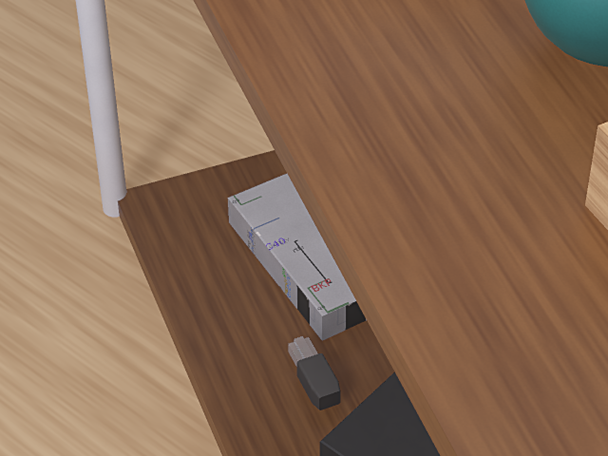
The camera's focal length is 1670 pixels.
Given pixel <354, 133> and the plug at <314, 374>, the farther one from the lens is the plug at <314, 374>.
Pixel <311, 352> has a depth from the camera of 34.3 in.
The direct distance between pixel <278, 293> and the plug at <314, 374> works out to 2.9 in.
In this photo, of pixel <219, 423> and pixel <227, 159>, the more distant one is pixel <227, 159>.
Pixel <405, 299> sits 20.4 in from the camera.
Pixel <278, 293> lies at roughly 36.1 in from the camera.
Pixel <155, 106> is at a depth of 41.1 in.
